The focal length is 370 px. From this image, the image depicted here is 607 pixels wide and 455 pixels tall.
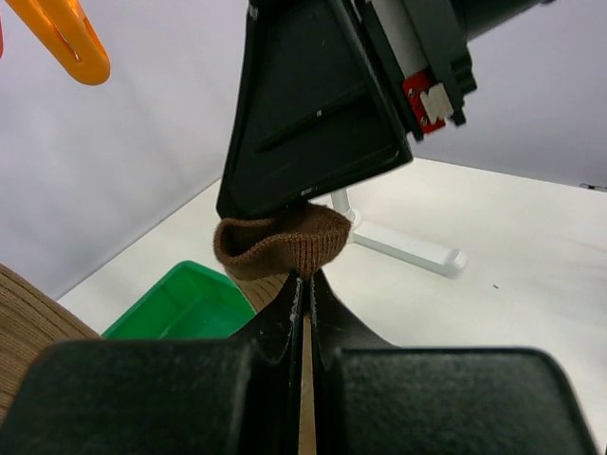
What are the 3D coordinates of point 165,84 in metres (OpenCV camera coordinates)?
(-0.262, -0.263, 0.674)

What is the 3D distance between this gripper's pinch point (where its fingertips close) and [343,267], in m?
0.385

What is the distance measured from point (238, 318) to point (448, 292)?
0.896ft

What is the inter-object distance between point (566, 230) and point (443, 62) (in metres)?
0.505

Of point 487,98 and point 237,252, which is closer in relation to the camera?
point 237,252

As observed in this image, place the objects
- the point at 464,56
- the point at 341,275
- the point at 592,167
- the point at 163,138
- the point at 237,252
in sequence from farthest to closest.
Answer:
the point at 163,138
the point at 592,167
the point at 341,275
the point at 237,252
the point at 464,56

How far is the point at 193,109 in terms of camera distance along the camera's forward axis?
73.2cm

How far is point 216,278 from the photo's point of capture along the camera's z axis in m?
0.476

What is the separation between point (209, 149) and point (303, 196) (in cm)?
70.4

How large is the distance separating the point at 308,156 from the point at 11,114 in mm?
587

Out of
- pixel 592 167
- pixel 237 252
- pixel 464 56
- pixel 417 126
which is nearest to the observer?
pixel 464 56

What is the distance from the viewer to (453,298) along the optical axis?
454mm

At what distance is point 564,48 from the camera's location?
51.7 cm

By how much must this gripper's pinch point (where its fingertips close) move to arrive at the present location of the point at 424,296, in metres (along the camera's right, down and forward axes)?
(0.147, 0.066, 0.315)

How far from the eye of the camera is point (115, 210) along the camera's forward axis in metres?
0.668

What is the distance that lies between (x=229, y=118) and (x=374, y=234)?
449 millimetres

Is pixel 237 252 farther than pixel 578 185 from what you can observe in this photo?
No

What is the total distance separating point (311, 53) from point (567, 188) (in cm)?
59.3

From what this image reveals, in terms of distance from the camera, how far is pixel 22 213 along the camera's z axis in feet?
1.834

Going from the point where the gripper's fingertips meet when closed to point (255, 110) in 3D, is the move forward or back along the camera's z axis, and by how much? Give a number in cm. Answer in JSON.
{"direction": "back", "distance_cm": 2.3}

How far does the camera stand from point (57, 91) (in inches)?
21.62

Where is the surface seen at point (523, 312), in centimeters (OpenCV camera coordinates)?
(24.5, 9.5, 42.0)

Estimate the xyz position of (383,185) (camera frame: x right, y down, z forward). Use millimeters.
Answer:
(133, -77, 659)

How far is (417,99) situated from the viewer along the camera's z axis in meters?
0.114

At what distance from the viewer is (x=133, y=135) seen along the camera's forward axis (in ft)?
2.145

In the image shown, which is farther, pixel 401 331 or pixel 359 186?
pixel 359 186

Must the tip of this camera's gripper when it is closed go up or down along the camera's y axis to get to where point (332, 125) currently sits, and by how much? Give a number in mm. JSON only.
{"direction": "up", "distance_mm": 52}
